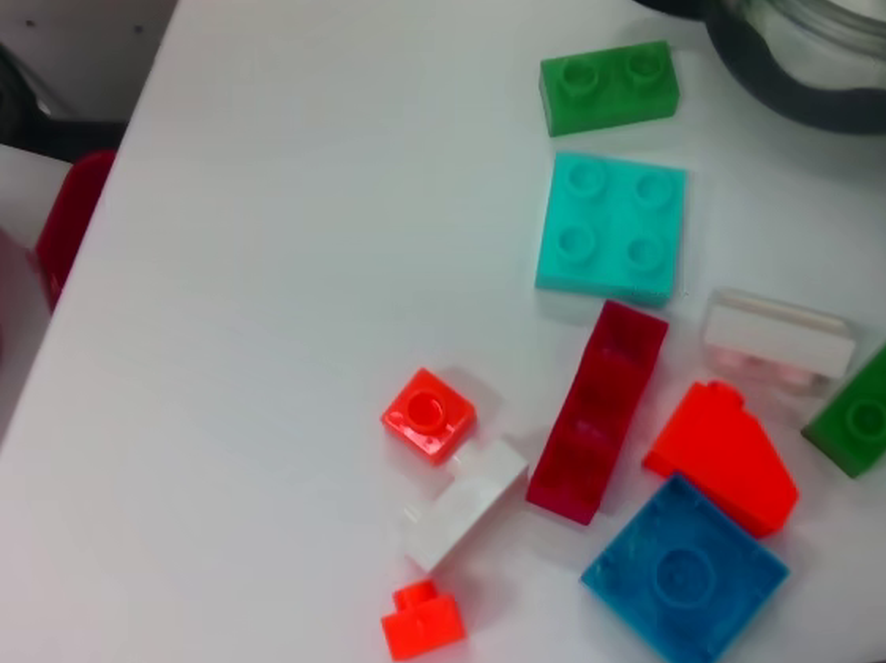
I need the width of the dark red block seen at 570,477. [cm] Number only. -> 1.5
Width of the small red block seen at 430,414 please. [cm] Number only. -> 1.7
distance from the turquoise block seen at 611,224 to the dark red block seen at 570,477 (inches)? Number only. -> 2.4
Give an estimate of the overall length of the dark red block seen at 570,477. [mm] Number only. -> 50
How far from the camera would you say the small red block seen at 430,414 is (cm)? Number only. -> 21.2
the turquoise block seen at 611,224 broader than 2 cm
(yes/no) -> Yes.
